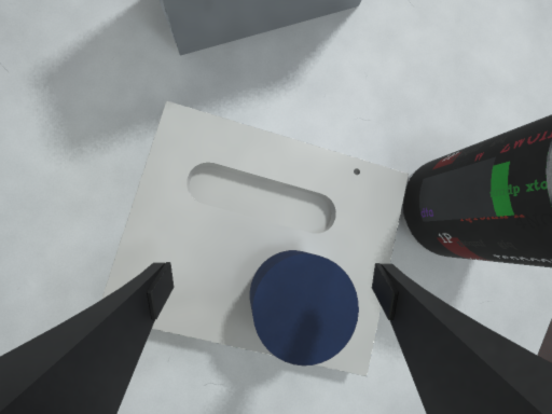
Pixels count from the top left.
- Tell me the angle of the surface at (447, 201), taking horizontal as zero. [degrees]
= 90
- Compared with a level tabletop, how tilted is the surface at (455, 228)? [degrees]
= 90
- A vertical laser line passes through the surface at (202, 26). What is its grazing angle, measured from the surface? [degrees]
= 0
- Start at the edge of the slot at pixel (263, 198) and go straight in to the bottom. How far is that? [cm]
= 1.0
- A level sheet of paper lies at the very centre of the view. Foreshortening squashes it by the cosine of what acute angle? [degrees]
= 9
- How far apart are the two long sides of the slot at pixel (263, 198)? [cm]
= 2.6
